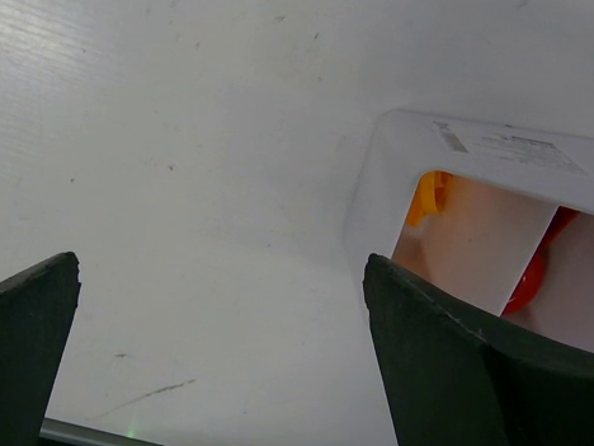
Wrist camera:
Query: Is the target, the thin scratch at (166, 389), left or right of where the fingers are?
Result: Left.
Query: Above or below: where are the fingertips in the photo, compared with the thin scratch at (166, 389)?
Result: Above.
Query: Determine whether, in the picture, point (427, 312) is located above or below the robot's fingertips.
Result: Below.
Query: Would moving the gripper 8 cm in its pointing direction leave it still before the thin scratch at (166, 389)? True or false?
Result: False.
